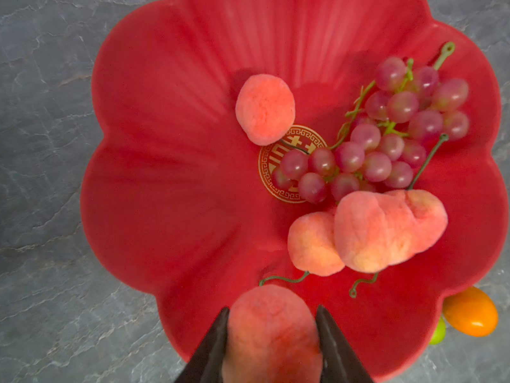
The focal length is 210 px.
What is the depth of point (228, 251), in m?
0.156
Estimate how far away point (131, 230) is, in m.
0.126
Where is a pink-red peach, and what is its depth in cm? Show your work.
Location: (273, 353)
Endpoints: (227, 334), (317, 334)
Size in the image = 317 - 227 = 90 px
True size ≈ 3.3 cm
Distance = focal length · true size / size in the image = 210 · 3.3 / 90 = 7.7 cm
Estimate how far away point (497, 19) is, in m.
0.198
